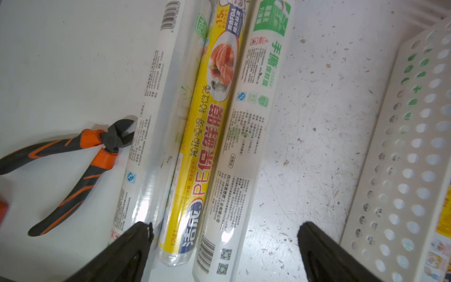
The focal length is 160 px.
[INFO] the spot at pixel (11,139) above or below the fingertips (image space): above
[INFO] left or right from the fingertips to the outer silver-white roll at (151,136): left
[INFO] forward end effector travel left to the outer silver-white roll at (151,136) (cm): 7
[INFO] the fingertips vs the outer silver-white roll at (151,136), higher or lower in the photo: lower
